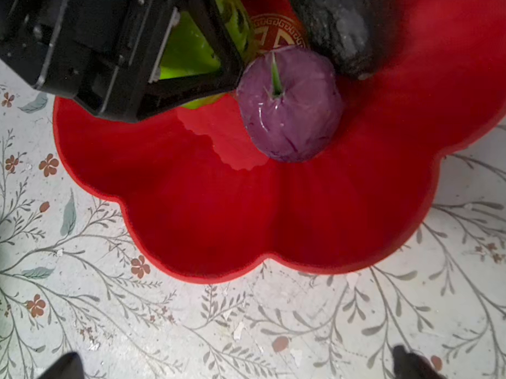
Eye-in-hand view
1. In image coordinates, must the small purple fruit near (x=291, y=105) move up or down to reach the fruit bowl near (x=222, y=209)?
down
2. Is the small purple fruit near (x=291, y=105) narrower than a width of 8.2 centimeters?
yes
